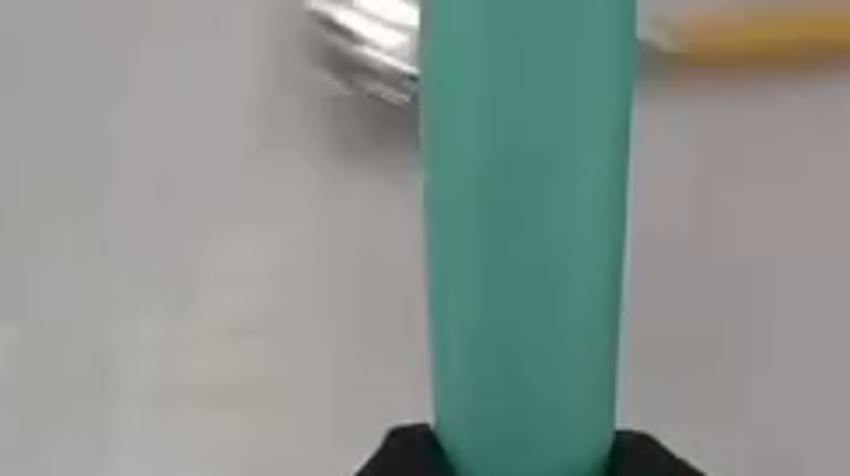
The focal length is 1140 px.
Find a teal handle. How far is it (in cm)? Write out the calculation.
Position in the image: (529, 50)
Edge pixels: (433, 303), (618, 309)
Size in the image = √((618 - 433)² + (309 - 303)²) = 185 px
Real size ≈ 1.5 cm
Distance = focal length · real size / size in the image = 1140 · 1.5 / 185 = 9.2 cm
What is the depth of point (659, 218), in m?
0.29
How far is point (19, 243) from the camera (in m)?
0.30
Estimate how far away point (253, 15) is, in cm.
33.5
